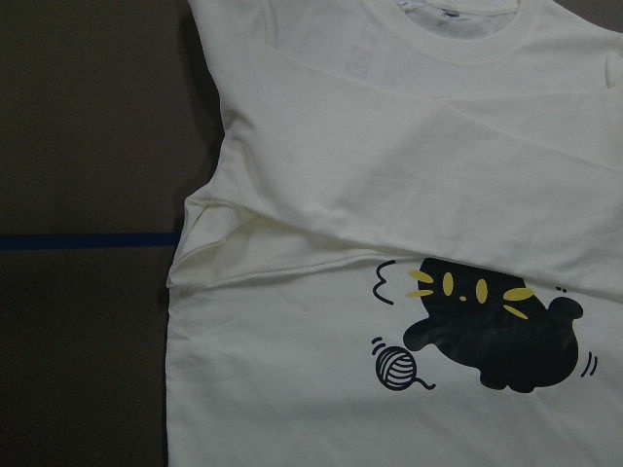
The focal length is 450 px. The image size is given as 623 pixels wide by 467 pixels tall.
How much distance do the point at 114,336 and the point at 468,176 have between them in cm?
30.5

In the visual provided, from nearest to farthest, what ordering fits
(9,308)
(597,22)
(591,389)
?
(9,308), (591,389), (597,22)

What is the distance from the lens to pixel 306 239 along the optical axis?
0.342m

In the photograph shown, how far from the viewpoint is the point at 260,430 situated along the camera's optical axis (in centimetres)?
30.3

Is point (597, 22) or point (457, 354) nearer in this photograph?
point (457, 354)

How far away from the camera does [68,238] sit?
30.6 cm

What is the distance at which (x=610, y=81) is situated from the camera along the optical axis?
0.466m

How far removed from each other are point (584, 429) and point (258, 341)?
0.881 ft

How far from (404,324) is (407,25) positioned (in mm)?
275

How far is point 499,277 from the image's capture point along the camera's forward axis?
1.238 feet

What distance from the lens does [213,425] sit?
0.977 feet

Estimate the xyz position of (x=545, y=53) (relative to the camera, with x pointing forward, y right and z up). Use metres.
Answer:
(0.454, 0.235, 0.185)

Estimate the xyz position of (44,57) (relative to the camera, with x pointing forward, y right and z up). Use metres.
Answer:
(0.335, -0.199, 0.133)

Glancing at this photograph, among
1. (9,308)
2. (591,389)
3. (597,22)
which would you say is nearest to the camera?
(9,308)

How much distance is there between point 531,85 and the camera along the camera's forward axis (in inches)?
17.29

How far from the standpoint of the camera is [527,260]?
38.3cm

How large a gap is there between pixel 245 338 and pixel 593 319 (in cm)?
29.5

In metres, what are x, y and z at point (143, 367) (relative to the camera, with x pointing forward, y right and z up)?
(0.298, -0.111, -0.086)

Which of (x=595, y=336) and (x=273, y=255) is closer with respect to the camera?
(x=273, y=255)

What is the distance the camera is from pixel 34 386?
0.921 feet

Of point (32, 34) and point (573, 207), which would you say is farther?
point (573, 207)

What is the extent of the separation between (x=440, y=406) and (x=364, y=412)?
0.059 m

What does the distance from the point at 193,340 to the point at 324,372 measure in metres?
0.095
